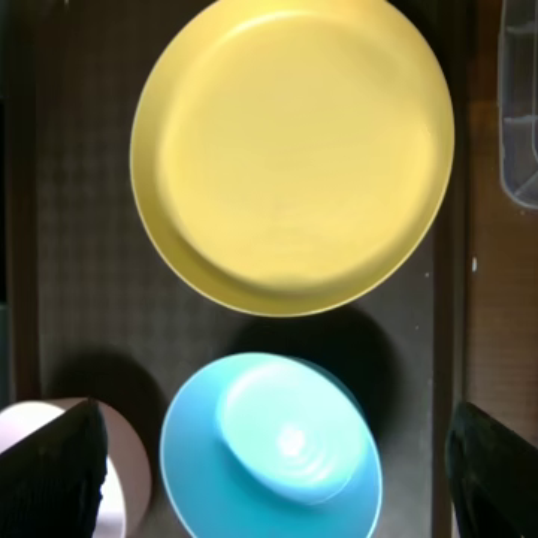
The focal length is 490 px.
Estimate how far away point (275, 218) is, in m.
0.283
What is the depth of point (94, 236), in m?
0.328
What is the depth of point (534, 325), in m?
0.243
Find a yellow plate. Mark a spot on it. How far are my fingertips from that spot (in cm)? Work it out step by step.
Where the fingertips would meet: pixel (269, 444), depth ≈ 9.5 cm
Yellow plate: pixel (293, 129), depth ≈ 27.8 cm
Forward = object depth − fingertip depth = 27.8 − 9.5 = 18.3 cm
Right of the fingertips ≈ 1.3 cm
Down from the fingertips ≈ -11.3 cm
Distance = √(forward² + right² + down²) = √(18.3² + 1.3² + (-11.3)²) = 21.5 cm
